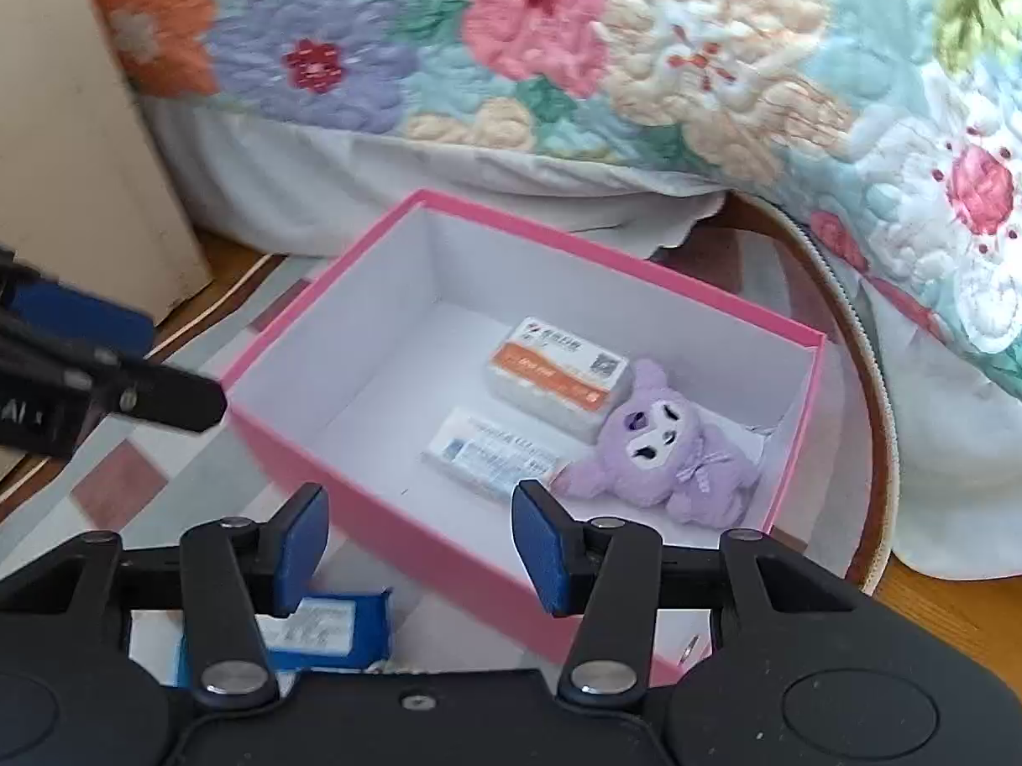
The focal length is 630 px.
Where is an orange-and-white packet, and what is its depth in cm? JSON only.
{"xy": [561, 372], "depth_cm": 39.8}
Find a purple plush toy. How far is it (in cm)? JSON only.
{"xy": [662, 444], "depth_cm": 34.7}
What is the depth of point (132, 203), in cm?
46.0
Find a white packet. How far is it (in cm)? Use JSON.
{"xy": [492, 454], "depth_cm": 38.1}
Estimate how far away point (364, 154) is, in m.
0.48
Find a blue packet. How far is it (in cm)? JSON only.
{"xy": [330, 629], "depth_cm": 32.3}
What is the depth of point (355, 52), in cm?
42.6
